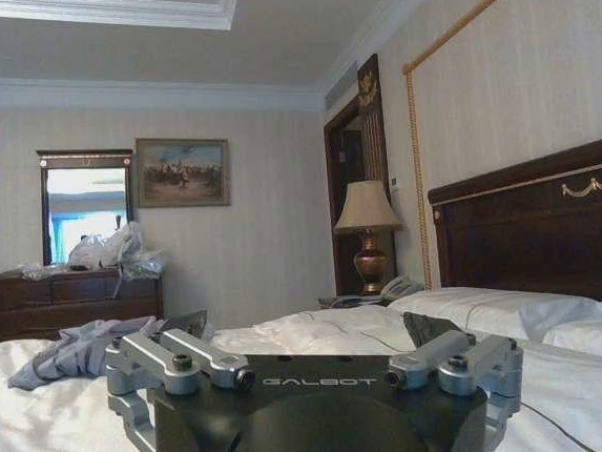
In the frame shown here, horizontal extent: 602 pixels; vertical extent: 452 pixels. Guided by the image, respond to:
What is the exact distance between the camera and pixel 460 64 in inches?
82.16

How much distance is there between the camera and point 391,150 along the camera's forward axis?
9.200 ft

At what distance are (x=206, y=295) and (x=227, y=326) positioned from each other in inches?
13.01

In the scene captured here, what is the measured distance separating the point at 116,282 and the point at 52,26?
177.9cm

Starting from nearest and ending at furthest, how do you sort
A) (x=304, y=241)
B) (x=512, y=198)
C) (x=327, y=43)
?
(x=512, y=198), (x=327, y=43), (x=304, y=241)

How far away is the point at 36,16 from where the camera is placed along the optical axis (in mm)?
2478

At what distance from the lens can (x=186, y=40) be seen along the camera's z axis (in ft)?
9.70

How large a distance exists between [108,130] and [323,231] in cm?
213.3

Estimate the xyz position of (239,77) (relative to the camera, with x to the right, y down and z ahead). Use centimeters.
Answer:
(-55.4, -132.8, 364.2)

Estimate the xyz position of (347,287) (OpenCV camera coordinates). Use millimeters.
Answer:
(422, 565, 3805)

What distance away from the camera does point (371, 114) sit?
2993 millimetres

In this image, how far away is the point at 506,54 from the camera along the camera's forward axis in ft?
5.90

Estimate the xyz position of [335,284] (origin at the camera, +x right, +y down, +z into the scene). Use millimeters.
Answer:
(327, 555, 3939)

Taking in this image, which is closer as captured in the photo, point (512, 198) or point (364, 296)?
point (512, 198)

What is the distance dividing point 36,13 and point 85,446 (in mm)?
2796

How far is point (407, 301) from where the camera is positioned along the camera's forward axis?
1.80 meters

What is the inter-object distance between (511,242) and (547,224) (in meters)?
0.20

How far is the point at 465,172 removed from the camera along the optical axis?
2.09 meters

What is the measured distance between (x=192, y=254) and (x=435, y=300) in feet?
8.03

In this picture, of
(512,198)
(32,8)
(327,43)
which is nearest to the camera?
(512,198)

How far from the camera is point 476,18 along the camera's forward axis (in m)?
1.97

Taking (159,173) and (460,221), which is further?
(159,173)
